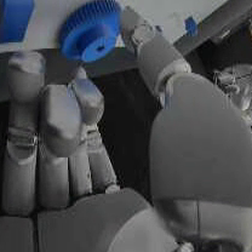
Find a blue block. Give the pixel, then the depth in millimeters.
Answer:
(13, 2), 43 millimeters

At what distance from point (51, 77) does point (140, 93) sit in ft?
2.460

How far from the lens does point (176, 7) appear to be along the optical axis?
0.183 m

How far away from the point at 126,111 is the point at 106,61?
0.541 m

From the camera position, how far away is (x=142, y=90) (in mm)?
924

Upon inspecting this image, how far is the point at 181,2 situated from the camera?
0.576 feet

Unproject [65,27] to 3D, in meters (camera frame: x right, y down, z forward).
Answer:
(-0.045, -0.058, 0.106)

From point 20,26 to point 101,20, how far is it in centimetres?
6.8

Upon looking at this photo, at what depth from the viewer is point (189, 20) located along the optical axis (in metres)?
0.239

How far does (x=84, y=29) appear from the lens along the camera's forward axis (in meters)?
0.108

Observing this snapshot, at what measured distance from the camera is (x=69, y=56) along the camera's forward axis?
130mm

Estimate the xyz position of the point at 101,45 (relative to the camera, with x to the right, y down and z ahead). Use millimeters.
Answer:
(-20, -53, 126)

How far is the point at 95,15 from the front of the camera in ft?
0.334

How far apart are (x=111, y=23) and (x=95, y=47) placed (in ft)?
0.067

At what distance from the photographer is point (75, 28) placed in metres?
0.103

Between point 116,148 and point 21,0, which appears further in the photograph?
point 116,148
